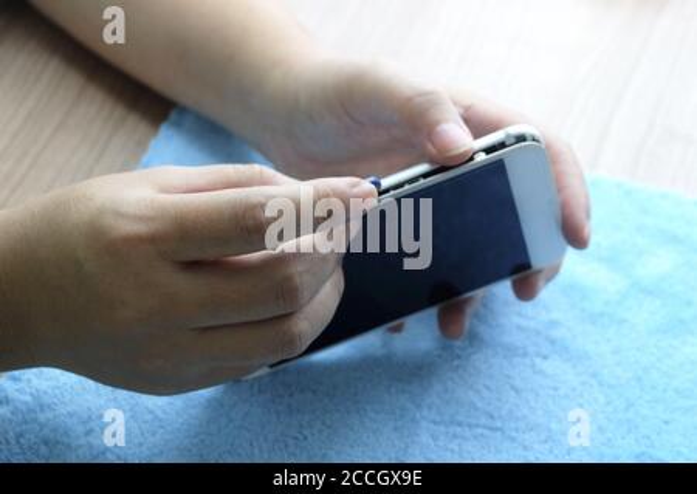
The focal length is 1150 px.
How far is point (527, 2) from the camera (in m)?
0.519
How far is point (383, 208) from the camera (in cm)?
38.5
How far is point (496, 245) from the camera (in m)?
0.424
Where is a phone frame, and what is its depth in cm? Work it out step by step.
Position in the image: (524, 194)
Edges: (248, 377), (549, 169)
Size in pixels = sqrt((549 - 248)^2 + (377 - 169)^2) = 366 px
Actual size ≈ 12.5 cm
Distance from the camera = focal length * actual size / size in pixels = 1150 * 12.5 / 366 = 39.3 cm
